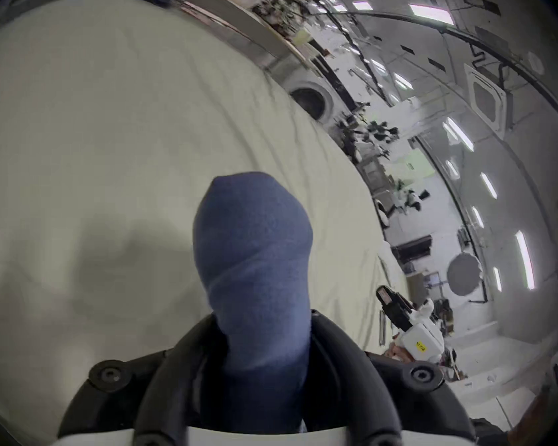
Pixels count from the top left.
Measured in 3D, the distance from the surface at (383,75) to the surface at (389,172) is 426.5cm.
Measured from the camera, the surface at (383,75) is 512.6cm away.
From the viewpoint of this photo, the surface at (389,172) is 485.8cm away.
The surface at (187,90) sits 26.6cm from the camera.
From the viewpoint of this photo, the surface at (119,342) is 10.7cm away.
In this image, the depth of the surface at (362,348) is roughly 48.8cm.
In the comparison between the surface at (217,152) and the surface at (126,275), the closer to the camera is the surface at (126,275).
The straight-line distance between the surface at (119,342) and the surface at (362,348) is 63.5cm.
